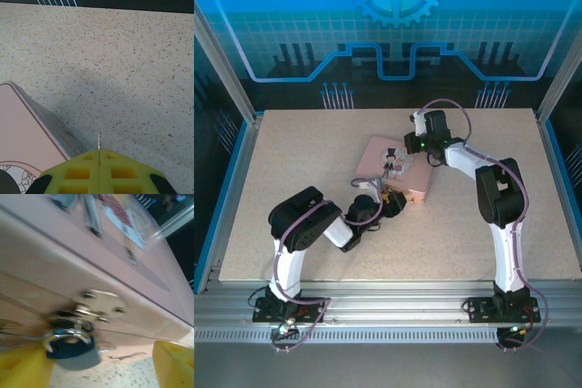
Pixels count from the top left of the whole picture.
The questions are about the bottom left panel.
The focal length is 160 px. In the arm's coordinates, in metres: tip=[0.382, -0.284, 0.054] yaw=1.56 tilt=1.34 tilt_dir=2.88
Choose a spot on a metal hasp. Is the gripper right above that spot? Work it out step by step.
Metal hasp: pixel (101, 307)
Where the gripper would land: (103, 348)
Error right in the picture ≈ -0.029 m
Error up in the picture ≈ -0.001 m
Picture right, in the arm's axes = (cos(yaw), sin(yaw)) = (cos(1.56), sin(1.56)) = (0.011, 1.000)
Picture up, in the arm's axes = (-sin(yaw), cos(yaw)) = (-1.000, 0.011)
Move = error right × picture right + error up × picture up = -0.029 × (0.011, 1.000) + (-0.001) × (-1.000, 0.011) = (0.001, -0.029) m
Goal = tip + move = (0.382, -0.284) + (0.001, -0.029) = (0.383, -0.313) m
Distance to move = √(0.001² + (-0.029)²) = 0.029 m
Lined up (within 0.02 m)? 0.029 ≥ 0.02, so no
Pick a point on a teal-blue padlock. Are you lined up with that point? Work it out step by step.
Teal-blue padlock: pixel (71, 351)
Where the gripper would land: (103, 348)
Error right in the picture ≈ -0.022 m
Error up in the picture ≈ -0.009 m
Picture right, in the arm's axes = (cos(yaw), sin(yaw)) = (cos(1.56), sin(1.56)) = (0.011, 1.000)
Picture up, in the arm's axes = (-sin(yaw), cos(yaw)) = (-1.000, 0.011)
Move = error right × picture right + error up × picture up = -0.022 × (0.011, 1.000) + (-0.009) × (-1.000, 0.011) = (0.009, -0.022) m
Goal = tip + move = (0.382, -0.284) + (0.009, -0.022) = (0.391, -0.306) m
Distance to move = √(0.009² + (-0.022)²) = 0.024 m
Lined up (within 0.02 m)? 0.024 ≥ 0.02, so no
